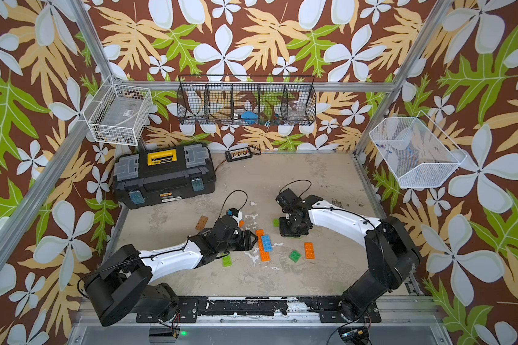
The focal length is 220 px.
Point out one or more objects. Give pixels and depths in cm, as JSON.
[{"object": "dark green square lego brick", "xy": [294, 255], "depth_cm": 86.4}, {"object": "black toolbox yellow handle", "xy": [153, 175], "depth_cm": 90.9}, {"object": "aluminium frame post", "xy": [393, 93], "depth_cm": 95.9}, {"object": "black power strip", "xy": [232, 155], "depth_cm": 120.1}, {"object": "black base rail", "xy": [329, 309], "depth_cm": 75.7}, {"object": "black wire basket", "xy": [244, 99], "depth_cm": 98.5}]
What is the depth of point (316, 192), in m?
1.070
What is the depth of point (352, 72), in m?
0.925
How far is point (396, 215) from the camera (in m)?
0.970
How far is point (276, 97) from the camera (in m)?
0.979
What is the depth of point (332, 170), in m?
1.162
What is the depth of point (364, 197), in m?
1.052
